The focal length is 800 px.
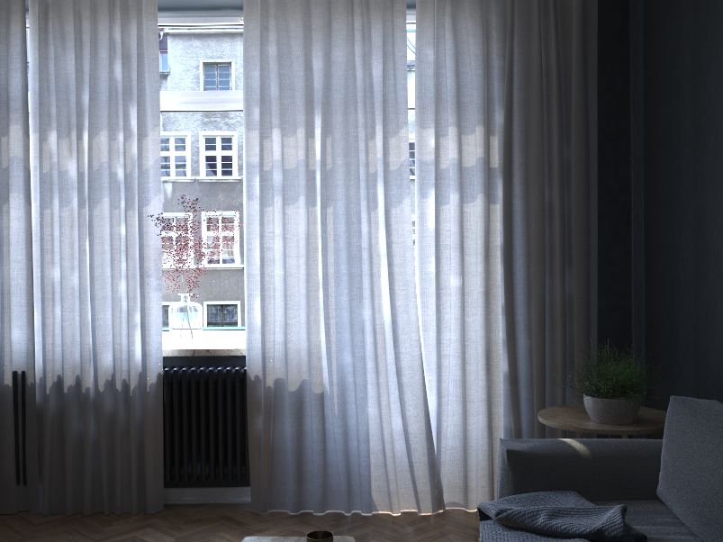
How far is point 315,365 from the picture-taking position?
13.4 ft

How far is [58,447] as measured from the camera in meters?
4.21

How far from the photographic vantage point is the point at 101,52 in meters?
4.16

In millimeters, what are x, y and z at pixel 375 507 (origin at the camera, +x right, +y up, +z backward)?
(70, -1215, -4104)

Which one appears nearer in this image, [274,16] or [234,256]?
[274,16]

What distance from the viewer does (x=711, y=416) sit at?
2594mm

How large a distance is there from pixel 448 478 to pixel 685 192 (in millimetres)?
1854

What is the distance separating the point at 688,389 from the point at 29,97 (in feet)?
12.4

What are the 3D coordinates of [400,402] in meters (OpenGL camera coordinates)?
(0.20, -0.67, -4.07)

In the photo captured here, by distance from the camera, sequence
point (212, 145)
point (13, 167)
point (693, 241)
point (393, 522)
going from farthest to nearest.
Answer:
point (212, 145), point (13, 167), point (393, 522), point (693, 241)

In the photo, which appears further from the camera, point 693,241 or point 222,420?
point 222,420

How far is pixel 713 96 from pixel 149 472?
126 inches

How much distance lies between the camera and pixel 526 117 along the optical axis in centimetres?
410

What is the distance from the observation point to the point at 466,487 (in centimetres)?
410

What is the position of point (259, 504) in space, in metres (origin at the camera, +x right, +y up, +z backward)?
(-0.53, -1.22, -4.18)

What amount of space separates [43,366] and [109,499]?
0.76 meters

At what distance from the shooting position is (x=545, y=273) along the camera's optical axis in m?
4.06

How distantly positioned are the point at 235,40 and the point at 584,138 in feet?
6.60

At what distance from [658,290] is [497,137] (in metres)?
1.11

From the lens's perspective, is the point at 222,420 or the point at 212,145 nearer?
the point at 222,420

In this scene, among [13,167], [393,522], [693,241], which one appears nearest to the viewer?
[693,241]

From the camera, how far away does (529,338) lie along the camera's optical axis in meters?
4.12

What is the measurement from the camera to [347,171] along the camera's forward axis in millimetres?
4105
